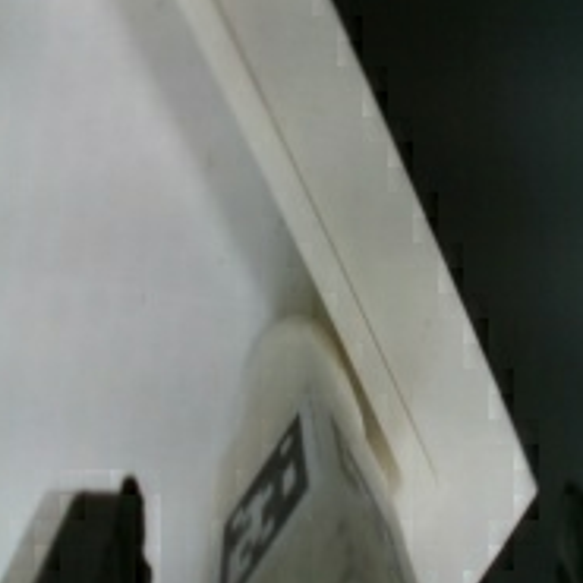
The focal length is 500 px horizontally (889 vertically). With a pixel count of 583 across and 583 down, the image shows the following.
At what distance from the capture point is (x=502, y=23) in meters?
0.14

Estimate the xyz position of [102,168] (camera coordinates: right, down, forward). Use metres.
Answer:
(-0.053, -0.019, 0.142)

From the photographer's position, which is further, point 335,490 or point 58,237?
point 58,237

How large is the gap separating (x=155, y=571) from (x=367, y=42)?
0.359 ft

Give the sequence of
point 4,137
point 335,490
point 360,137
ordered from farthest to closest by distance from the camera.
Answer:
point 4,137 > point 360,137 > point 335,490

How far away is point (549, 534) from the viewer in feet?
0.54

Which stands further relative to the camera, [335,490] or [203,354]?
[203,354]

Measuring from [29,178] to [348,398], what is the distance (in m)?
0.09

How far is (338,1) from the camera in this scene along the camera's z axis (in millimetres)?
141

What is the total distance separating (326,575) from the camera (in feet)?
0.23

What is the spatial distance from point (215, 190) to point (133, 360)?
0.04m

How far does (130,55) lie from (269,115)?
0.152 feet

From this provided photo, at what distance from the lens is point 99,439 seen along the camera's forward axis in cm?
15.0

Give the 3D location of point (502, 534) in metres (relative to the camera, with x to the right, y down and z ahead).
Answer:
(0.057, 0.037, 0.133)

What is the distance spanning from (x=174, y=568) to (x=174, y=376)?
0.111 feet

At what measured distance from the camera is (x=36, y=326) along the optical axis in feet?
0.48

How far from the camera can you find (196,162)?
0.469ft

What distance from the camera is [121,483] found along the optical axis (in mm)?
151

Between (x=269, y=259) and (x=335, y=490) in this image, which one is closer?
(x=335, y=490)

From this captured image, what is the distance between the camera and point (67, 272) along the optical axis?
144 mm

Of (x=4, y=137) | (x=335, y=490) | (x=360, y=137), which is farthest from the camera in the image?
(x=4, y=137)

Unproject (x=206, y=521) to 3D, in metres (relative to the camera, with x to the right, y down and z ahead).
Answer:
(-0.026, 0.039, 0.155)

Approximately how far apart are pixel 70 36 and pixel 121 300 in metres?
0.04
